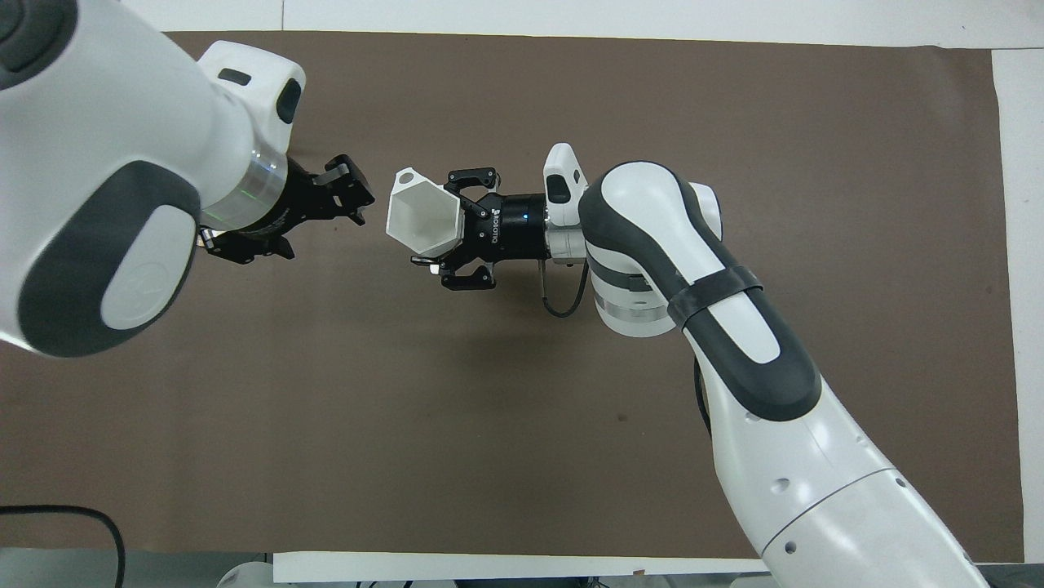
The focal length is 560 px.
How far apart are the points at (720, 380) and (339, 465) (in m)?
0.64
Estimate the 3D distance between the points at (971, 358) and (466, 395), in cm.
76.9
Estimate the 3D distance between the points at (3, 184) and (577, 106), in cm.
75.8
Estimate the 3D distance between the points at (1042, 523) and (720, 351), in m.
0.83
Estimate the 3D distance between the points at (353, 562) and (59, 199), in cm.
71.9
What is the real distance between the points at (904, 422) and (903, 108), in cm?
49.1
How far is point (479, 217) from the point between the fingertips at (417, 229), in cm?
8.6
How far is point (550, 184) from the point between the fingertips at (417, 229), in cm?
19.3
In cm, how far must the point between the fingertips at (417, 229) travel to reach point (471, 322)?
21.2
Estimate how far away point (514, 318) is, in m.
0.85
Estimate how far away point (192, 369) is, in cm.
83.8
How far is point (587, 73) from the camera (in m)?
0.88
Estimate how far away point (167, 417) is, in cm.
81.7
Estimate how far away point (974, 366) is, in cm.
84.5
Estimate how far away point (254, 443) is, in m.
0.82
